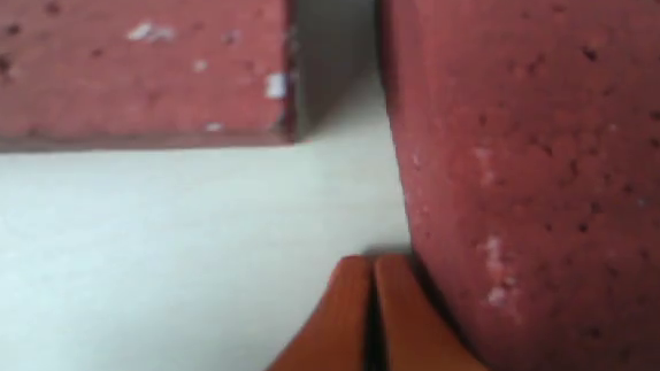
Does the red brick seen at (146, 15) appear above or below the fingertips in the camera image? Above
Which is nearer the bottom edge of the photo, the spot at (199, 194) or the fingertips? The fingertips
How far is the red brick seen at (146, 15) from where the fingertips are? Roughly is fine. Roughly 7 centimetres
